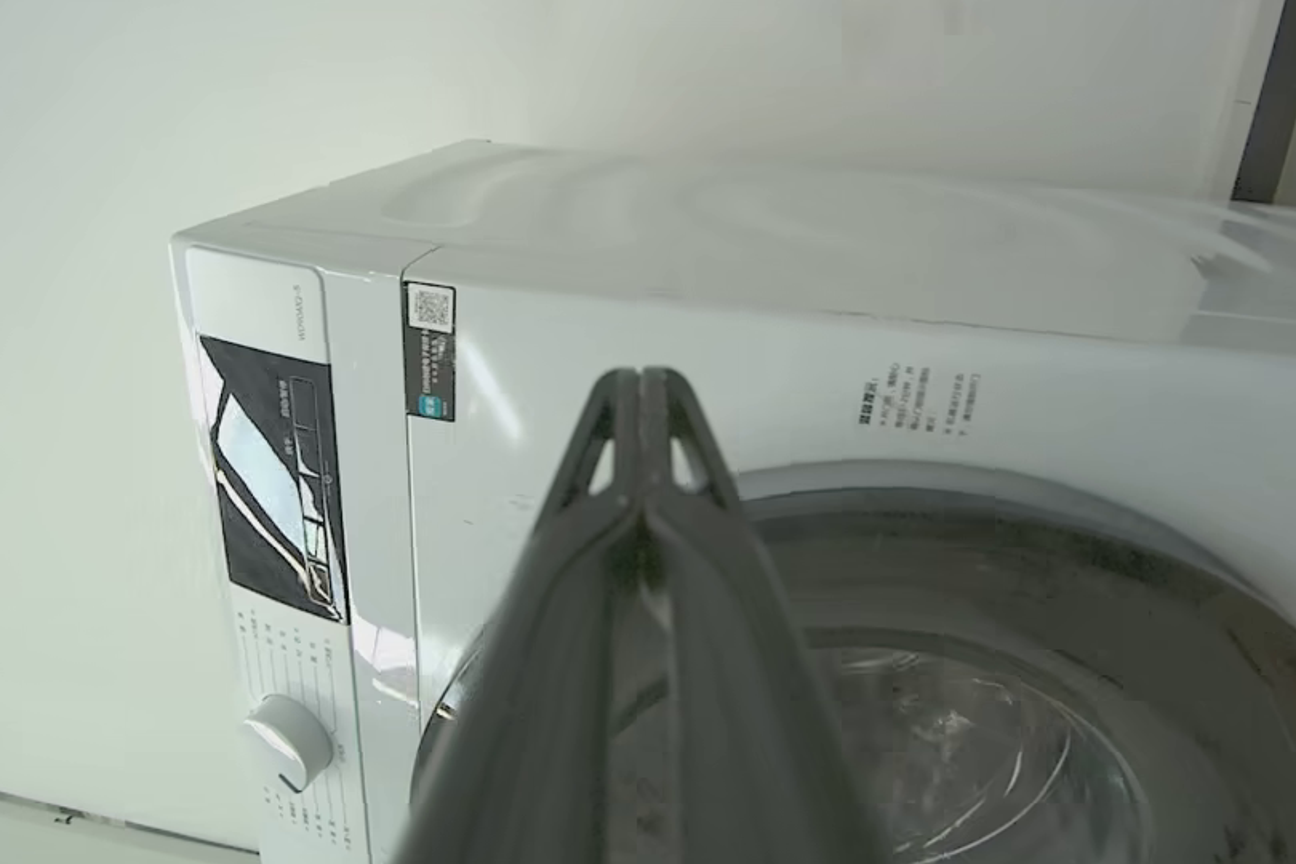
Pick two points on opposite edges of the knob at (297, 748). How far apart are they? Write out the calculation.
Real size ~ 5.6 cm
Edge pixels: (255, 706), (321, 771)
Size in pixels = sqrt((321 - 255)**2 + (771 - 706)**2) = 93 px
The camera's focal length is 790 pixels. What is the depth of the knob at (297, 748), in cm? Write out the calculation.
Depth = focal length * real size / size in pixels = 790 * 5.6 / 93 = 47.6 cm
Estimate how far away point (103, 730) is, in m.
1.382
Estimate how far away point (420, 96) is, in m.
0.948
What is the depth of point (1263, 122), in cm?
80.3
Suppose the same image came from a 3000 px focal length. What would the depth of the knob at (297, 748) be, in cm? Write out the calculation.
Depth = focal length * real size / size in pixels = 3000 * 5.6 / 93 = 180.6 cm
